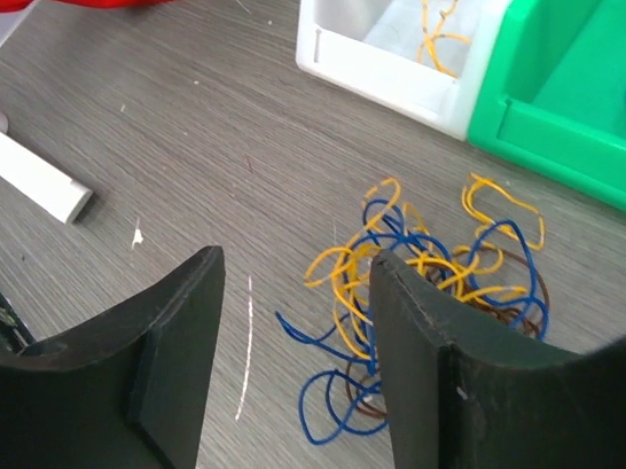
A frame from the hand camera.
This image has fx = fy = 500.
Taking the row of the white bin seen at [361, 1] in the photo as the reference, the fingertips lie below it.
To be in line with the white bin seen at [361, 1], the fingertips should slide 4.1 centimetres to the right.
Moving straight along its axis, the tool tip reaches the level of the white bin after 21.9 centimetres.
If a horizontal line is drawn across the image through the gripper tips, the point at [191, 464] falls below it.
